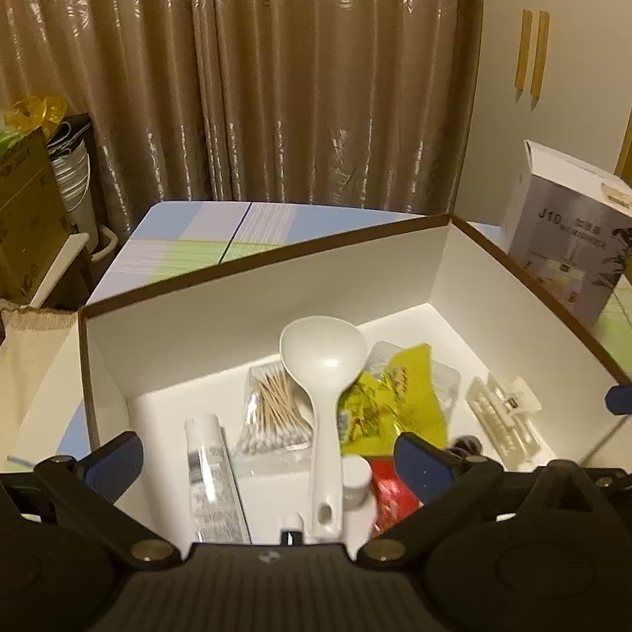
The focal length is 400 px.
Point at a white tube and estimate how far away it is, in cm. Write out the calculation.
Pixel: (213, 480)
Edges: (190, 485), (234, 476)
Span in the image = √((234 − 190)² + (485 − 476)²) = 45 px
Actual span ≈ 3.3 cm
Distance = focal length × actual span / span in the image = 400 × 3.3 / 45 = 29.3 cm
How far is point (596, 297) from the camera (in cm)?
32.4
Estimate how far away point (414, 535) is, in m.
0.064
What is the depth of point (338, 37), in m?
0.754
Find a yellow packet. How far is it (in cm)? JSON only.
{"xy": [393, 400], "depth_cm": 27.4}
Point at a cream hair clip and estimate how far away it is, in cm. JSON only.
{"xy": [503, 410], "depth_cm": 30.0}
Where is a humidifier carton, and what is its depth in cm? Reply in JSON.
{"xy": [569, 229], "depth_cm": 30.1}
